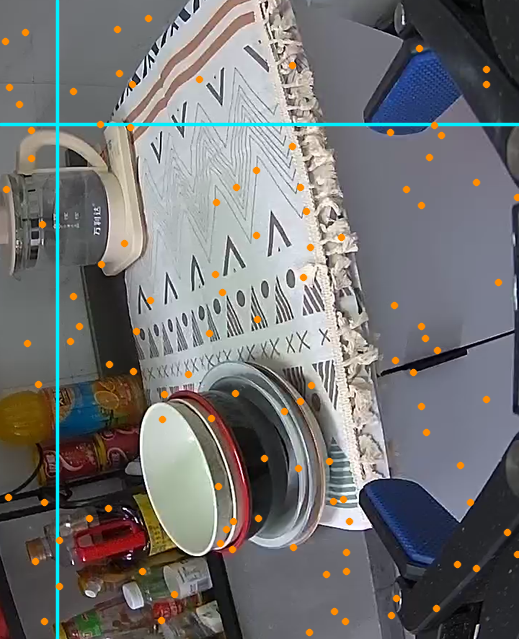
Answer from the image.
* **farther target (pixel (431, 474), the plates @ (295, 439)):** Pixel (431, 474).
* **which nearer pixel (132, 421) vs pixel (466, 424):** Pixel (466, 424).
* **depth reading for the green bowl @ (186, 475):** 54.5 centimeters.
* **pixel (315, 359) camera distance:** 49.5 centimeters.
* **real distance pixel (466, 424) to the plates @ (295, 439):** 26.4 centimeters.
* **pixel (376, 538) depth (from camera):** 48.2 centimeters.
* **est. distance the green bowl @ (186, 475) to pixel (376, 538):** 20.6 centimeters.
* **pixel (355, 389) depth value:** 47.6 centimeters.
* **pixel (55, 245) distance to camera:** 71.1 centimeters.
